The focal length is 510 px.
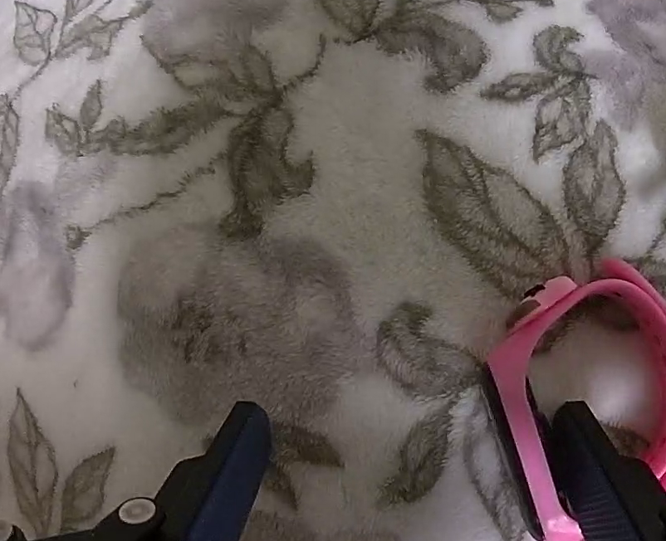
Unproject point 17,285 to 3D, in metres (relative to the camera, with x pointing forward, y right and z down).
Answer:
(0.159, -0.114, 0.005)

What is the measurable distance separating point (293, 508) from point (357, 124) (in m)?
0.105

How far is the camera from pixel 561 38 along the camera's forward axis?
0.420 feet

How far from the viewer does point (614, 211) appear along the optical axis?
117 millimetres

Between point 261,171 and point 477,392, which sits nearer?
point 477,392

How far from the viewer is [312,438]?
0.125 m

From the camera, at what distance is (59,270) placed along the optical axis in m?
0.154

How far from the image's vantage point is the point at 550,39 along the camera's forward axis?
12.9 cm

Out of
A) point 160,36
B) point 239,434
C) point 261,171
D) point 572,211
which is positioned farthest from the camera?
point 160,36

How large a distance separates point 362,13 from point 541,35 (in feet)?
0.179

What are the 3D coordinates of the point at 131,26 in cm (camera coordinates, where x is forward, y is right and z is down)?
(16.7, -7.9, -9.1)

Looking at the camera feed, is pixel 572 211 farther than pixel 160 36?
No

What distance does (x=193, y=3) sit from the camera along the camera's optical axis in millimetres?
161

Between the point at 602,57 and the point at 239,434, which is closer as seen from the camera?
the point at 239,434

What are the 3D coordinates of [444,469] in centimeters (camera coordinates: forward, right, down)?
(11.6, 2.6, 4.9)

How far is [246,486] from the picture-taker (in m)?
0.096

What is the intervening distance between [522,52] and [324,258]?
8.2cm

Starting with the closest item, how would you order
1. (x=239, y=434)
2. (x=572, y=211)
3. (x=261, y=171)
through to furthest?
(x=239, y=434) → (x=572, y=211) → (x=261, y=171)

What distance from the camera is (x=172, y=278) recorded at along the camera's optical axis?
5.61 inches

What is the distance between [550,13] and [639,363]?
0.344 feet

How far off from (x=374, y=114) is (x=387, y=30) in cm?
3.0

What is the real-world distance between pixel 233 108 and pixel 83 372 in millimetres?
94

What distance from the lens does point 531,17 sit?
131 millimetres
